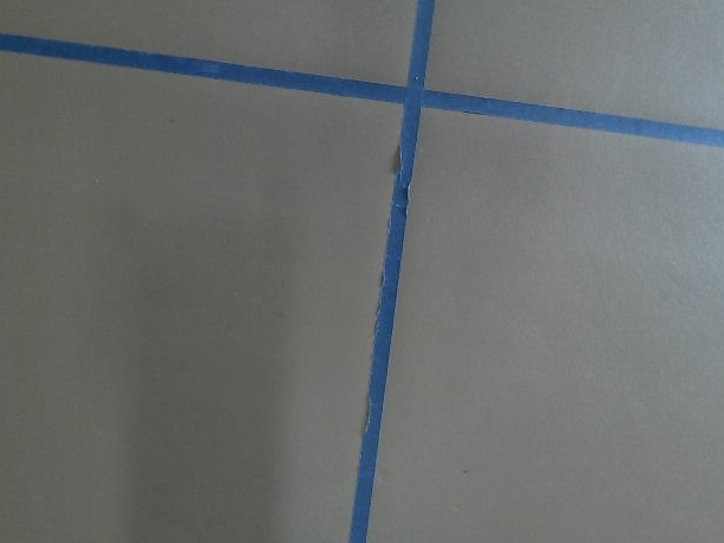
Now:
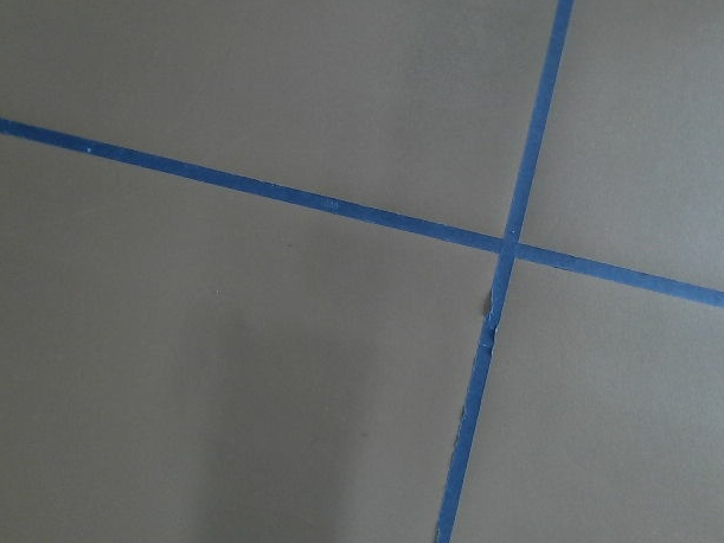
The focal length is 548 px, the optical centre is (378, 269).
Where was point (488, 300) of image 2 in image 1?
[397, 156]
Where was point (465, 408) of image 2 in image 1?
[384, 274]
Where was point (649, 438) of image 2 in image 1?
[577, 280]
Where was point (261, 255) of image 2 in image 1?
[140, 135]
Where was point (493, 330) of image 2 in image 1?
[406, 188]
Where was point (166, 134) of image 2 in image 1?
[9, 7]
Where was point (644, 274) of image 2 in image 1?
[560, 109]
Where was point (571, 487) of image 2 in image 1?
[502, 340]
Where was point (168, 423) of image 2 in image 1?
[68, 329]
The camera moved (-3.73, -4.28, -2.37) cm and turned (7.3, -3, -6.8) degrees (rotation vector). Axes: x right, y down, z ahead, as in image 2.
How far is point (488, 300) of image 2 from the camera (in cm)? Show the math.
Match in image 1: (397, 156)
Lens distortion: small
With the camera's turn undone = (397, 156) rotated by (-7.3, 3, 6.8) degrees = (434, 232)
Shift in y = 232 − 300 = -68 px
Pixels from centre = 232 − 269 = -37 px
Depth = (focal length × move down − pixels from centre × move ahead) ÷ shift = (548 × (-4.28) − (-37) × (-2.37)) ÷ (-68) = (-2345.44 − 87.69) ÷ (-68) = -2433.13 ÷ (-68) = 35.8 cm
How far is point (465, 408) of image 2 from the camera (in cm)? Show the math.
Match in image 1: (384, 274)
Lens distortion: small
With the camera's turn undone = (384, 274) rotated by (-7.3, 3, 6.8) degrees = (408, 347)
Shift in y = 347 − 408 = -61 px
Pixels from centre = 347 − 269 = 78 px
Depth = (focal length × move down − pixels from centre × move ahead) ÷ shift = (548 × (-4.28) − 78 × (-2.37)) ÷ (-61) = (-2345.44 − (-184.86)) ÷ (-61) = -2160.58 ÷ (-61) = 35.4 cm
